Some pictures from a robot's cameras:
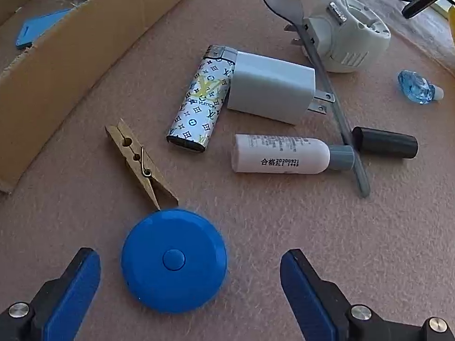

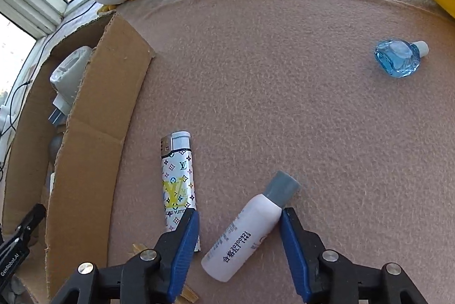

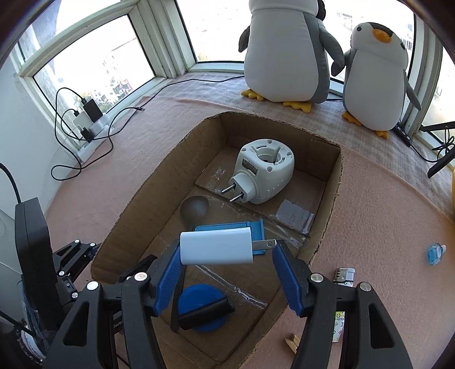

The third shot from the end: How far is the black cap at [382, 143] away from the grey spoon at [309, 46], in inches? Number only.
3.1

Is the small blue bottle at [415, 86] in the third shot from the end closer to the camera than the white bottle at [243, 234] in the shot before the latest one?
No.

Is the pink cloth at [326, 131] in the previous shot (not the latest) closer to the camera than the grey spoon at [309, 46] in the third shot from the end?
Yes.

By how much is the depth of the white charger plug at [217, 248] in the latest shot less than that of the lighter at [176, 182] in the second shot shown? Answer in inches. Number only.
1.3

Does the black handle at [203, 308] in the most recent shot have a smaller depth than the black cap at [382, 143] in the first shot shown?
Yes.

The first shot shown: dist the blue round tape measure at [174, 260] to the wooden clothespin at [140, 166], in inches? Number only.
2.0

